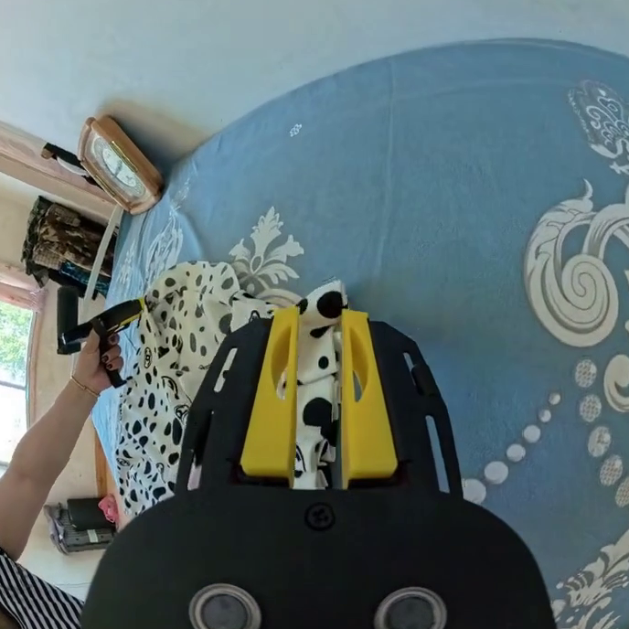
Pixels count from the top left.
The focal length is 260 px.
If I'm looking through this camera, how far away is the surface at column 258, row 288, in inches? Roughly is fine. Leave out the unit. 9
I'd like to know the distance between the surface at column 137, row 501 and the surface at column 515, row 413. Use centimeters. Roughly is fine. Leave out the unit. 57
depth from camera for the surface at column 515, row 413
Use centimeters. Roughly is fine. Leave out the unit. 10
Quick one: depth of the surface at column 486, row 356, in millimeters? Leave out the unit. 119
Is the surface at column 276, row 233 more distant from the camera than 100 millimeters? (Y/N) Y
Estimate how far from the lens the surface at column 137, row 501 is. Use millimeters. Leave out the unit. 327
